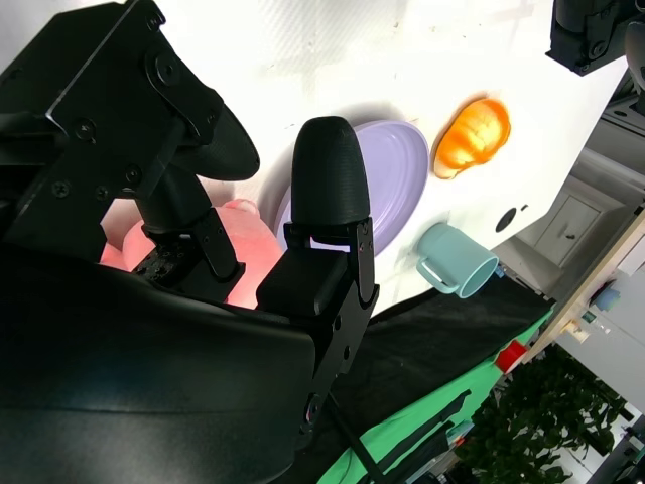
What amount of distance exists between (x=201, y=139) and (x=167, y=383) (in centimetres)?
5.4

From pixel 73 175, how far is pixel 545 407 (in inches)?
180.76

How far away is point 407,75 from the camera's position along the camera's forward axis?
36.7 cm

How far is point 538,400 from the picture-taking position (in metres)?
3.827

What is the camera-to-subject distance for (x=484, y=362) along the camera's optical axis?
1.005 m

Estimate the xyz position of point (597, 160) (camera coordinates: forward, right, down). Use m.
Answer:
(1.939, 1.341, -0.415)

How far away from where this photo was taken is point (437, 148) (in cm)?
47.1

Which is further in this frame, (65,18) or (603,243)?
(603,243)

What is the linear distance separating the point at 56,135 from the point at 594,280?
7.288 feet

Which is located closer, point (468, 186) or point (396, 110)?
point (396, 110)

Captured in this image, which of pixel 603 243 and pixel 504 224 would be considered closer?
pixel 504 224

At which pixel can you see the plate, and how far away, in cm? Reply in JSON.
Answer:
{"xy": [397, 182], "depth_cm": 45.7}

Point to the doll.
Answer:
(247, 236)

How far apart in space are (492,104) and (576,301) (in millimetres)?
1912

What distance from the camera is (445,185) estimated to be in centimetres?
53.8

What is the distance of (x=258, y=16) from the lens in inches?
9.89

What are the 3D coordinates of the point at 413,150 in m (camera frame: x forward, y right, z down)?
(0.424, 0.094, -0.100)

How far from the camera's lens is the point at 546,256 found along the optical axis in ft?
7.053

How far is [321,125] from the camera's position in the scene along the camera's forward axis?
0.131 metres
